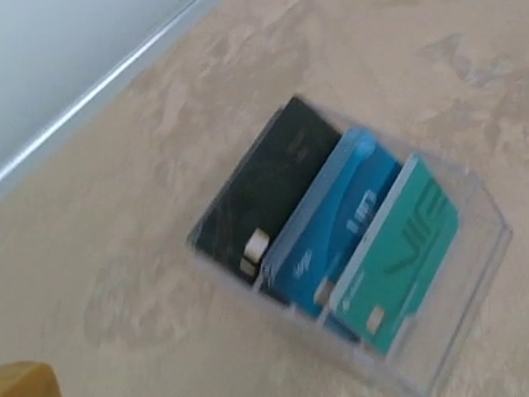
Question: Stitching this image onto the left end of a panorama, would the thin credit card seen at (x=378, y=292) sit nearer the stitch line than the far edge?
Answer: yes

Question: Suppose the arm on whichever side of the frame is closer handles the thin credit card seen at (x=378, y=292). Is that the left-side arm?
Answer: no

